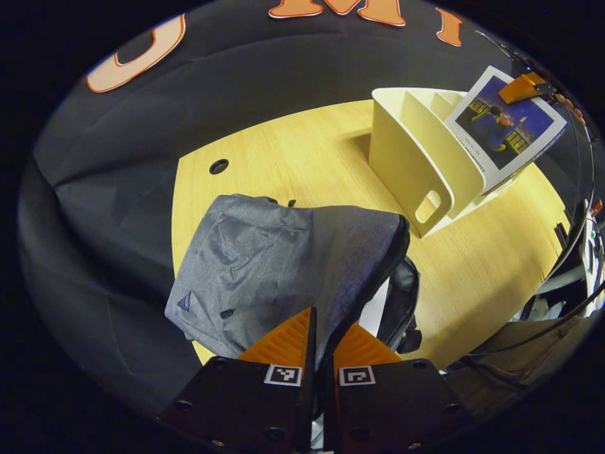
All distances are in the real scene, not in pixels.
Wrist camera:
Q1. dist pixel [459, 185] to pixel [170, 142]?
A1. It comes to 69.6 cm.

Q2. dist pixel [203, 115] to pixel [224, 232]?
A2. It comes to 36.4 cm.

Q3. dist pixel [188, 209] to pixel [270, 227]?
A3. It comes to 25.1 cm.

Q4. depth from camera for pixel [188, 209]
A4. Depth: 43.7 cm.

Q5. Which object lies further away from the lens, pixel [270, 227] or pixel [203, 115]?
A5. That's pixel [203, 115].

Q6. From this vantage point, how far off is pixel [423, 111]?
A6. It's about 25.0 cm away.

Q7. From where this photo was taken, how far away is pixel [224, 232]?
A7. 35.3 cm from the camera.

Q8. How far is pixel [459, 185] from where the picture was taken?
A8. Maybe 26.5 cm.

